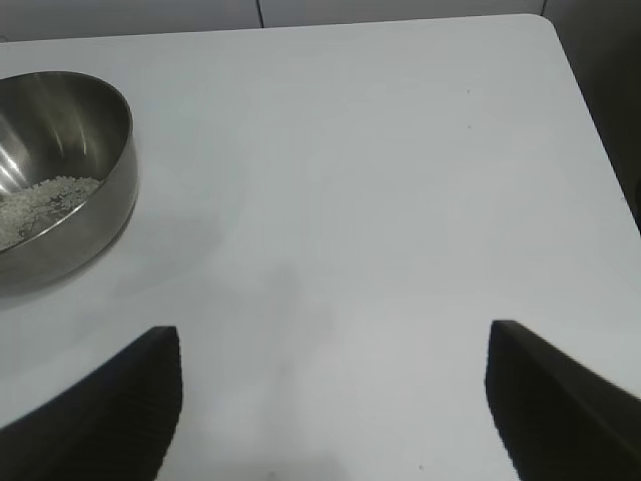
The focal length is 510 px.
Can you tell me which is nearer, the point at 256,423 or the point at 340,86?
the point at 256,423

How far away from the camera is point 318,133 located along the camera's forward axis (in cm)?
50.7

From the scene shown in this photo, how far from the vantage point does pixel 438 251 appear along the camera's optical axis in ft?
1.34

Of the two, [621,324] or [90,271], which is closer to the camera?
[621,324]

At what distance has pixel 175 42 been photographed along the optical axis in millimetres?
634

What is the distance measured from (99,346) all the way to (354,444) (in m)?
0.19

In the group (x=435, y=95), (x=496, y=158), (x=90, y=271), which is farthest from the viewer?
(x=435, y=95)

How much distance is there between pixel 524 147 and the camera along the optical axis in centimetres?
47.7

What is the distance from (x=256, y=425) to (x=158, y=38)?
19.93 inches

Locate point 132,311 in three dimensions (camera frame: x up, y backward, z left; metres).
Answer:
(-0.061, -0.383, 0.142)

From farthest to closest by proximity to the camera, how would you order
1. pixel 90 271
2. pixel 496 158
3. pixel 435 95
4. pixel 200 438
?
pixel 435 95
pixel 496 158
pixel 90 271
pixel 200 438

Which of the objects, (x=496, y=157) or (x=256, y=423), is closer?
(x=256, y=423)

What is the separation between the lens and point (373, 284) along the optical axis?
1.282 ft

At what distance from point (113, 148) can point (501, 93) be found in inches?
14.98

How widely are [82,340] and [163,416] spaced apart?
0.972 ft

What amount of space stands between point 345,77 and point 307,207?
0.644 ft

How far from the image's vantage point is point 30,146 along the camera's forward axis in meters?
0.46

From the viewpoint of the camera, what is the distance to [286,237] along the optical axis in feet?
1.39

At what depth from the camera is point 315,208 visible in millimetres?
443

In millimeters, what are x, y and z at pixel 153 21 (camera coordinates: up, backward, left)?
(279, -696, 228)

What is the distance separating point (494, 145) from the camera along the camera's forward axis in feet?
1.58

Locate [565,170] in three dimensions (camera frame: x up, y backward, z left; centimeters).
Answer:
(5.2, -45.6, -21.3)
